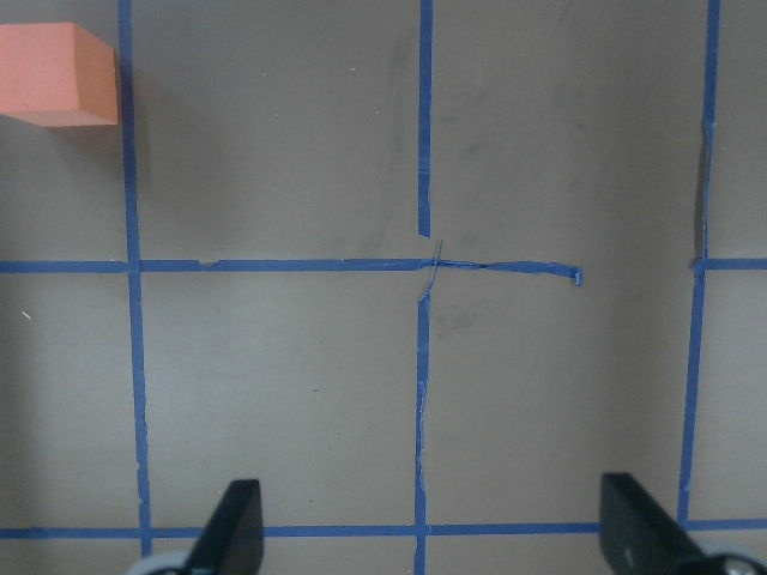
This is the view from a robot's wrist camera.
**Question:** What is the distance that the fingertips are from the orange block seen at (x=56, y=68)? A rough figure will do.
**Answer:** 0.40 m

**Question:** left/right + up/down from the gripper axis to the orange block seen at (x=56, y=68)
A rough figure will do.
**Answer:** left 0.25 m, up 0.19 m

